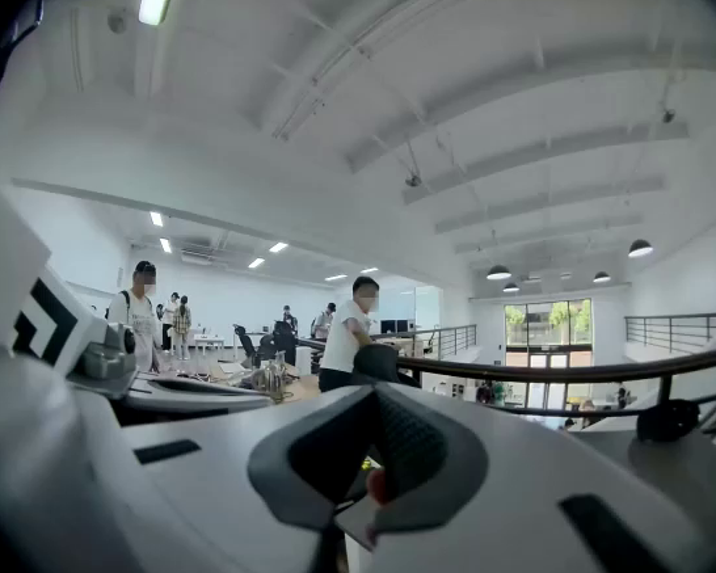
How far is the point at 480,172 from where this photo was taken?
8.889 ft

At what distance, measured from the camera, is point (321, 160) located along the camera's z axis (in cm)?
259.6

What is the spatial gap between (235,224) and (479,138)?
11.046 feet

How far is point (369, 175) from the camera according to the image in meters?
3.09

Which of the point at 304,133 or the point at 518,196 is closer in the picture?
the point at 304,133

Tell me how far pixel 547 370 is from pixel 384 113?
2.92 metres

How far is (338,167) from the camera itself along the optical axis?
9.034 ft

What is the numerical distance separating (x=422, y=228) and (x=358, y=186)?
208.8 centimetres

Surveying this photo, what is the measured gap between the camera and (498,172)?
8.290ft

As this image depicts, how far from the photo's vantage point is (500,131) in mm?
1946

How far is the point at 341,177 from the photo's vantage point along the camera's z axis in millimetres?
2896

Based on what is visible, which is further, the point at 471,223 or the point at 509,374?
the point at 471,223

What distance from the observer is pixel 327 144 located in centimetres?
244.4

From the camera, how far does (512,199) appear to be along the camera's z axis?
3.26 metres

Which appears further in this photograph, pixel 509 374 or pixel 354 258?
pixel 354 258

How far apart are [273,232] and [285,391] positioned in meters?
1.67

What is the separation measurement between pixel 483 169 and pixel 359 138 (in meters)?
2.09

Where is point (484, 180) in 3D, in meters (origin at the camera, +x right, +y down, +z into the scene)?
(2.283, -1.965, 2.960)

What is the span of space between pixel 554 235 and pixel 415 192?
12.528 feet

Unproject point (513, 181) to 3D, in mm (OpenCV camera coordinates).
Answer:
(2842, -1970, 2797)

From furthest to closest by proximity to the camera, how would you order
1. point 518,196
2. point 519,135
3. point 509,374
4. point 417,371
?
1. point 518,196
2. point 519,135
3. point 417,371
4. point 509,374

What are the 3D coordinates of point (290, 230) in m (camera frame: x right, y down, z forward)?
(-0.818, -0.675, 2.304)

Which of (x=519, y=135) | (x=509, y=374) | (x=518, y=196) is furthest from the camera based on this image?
(x=518, y=196)
